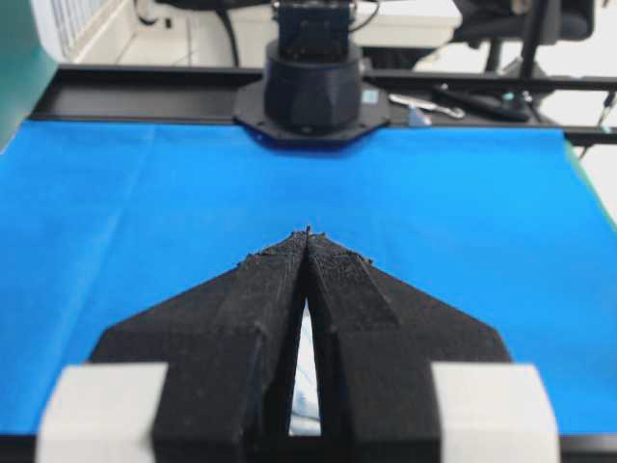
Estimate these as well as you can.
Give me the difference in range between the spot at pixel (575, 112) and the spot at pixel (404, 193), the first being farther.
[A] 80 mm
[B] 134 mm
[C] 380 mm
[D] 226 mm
D
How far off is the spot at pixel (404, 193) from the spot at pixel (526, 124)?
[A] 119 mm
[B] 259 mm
B
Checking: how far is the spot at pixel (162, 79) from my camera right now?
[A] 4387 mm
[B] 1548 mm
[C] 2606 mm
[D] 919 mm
D
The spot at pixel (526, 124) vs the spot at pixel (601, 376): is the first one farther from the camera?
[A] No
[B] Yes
B
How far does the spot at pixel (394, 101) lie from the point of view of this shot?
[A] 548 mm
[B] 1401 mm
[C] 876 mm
C
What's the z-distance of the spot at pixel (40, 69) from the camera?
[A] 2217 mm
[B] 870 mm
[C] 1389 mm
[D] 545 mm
B
